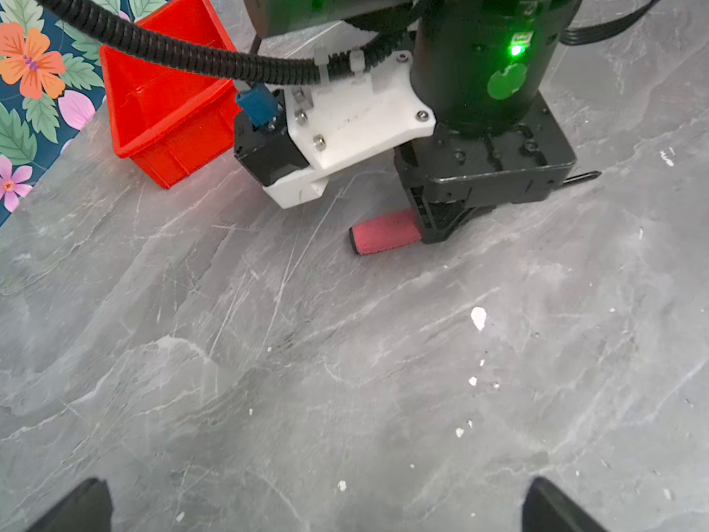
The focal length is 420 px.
**Teleop question: on the wrist feed, do I drive up or down to aim at the bright-red shallow plastic bin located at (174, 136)? Reply in plain English.**
To point straight at the bright-red shallow plastic bin, the robot's hand shifts in its camera picture up.

**How much more must the gripper move forward for its fingers to be level with the bright-red shallow plastic bin? Reply in plain English.**
The axial distance from the jaws to the bright-red shallow plastic bin is 31.6 cm.

**What side-to-side motion aligns the claw with the bright-red shallow plastic bin? Reply in plain English.**
Laterally, the bright-red shallow plastic bin lies away from the gripper tips by 13.6 cm left.

